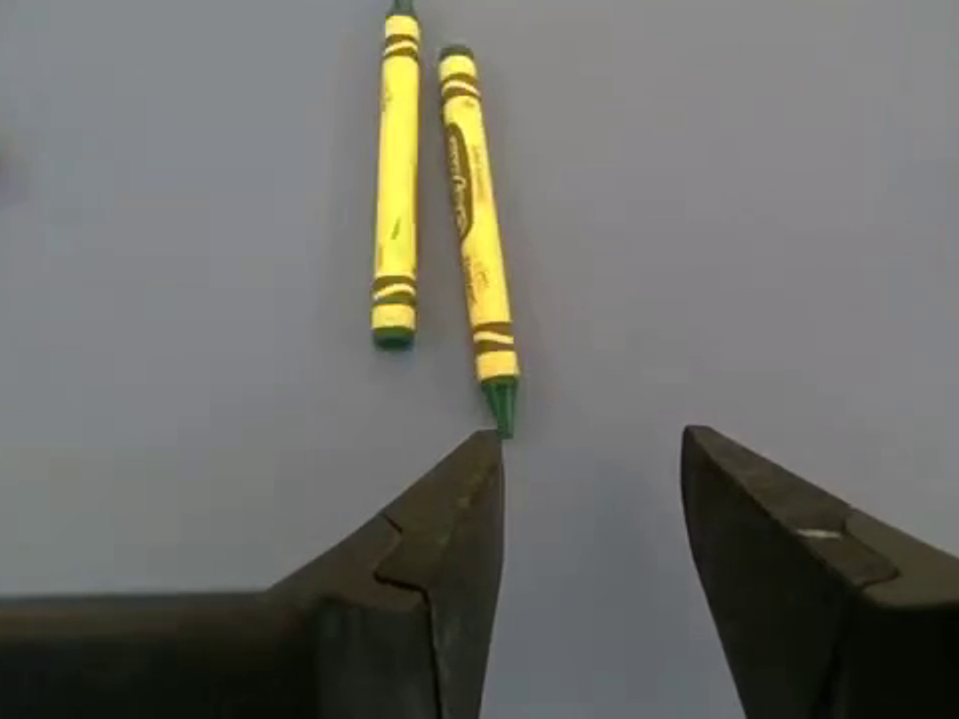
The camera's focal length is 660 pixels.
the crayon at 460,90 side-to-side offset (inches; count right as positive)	-1.0
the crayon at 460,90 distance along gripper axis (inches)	2.5
